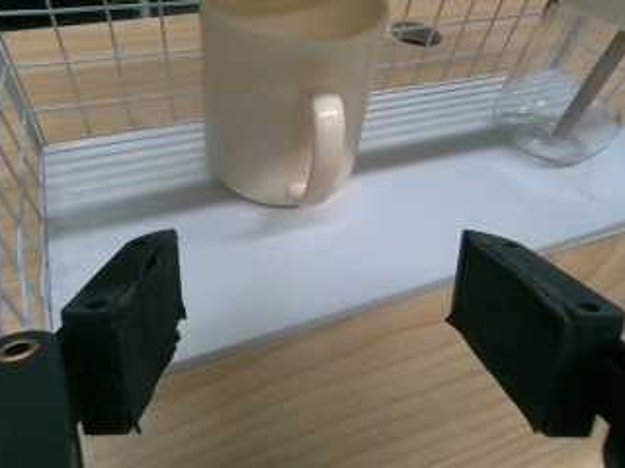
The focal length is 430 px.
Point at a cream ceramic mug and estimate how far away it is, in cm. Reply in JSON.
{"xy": [291, 49], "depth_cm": 15.8}
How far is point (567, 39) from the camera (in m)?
0.217
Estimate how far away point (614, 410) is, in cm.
6.5
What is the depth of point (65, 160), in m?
0.237
